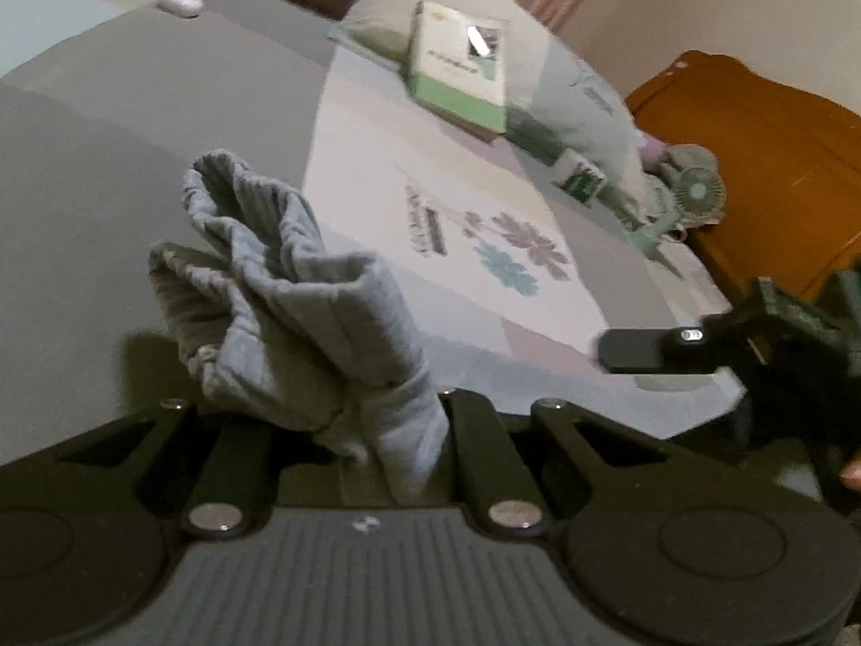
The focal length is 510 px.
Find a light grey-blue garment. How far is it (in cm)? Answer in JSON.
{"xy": [289, 305], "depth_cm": 8.9}
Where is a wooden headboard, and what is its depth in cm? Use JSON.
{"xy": [780, 155], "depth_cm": 104.5}
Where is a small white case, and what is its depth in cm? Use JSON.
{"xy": [180, 3], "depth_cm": 51.2}
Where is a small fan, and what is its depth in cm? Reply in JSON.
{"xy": [695, 189], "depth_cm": 78.0}
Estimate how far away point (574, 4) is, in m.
2.229
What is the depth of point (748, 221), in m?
1.053
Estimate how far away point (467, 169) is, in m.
0.610
